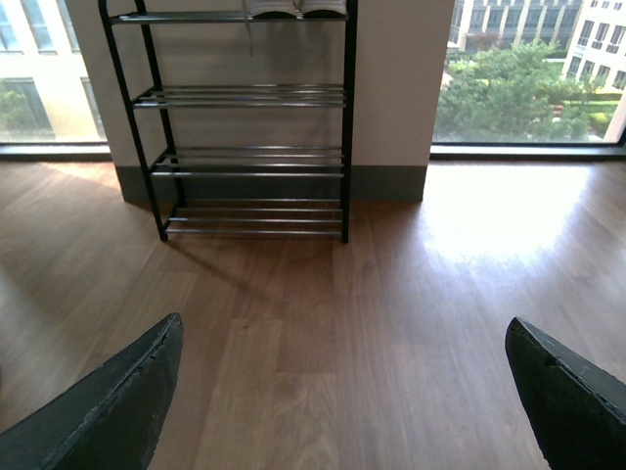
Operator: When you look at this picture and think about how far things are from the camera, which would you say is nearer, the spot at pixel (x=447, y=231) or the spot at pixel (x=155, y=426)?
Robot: The spot at pixel (x=155, y=426).
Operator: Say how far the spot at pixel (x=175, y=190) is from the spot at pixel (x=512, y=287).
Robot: 99.0 cm.
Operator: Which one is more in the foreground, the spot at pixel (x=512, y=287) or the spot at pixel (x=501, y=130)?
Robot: The spot at pixel (x=512, y=287).
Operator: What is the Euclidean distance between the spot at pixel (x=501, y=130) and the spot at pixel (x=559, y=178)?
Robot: 28.2 cm.
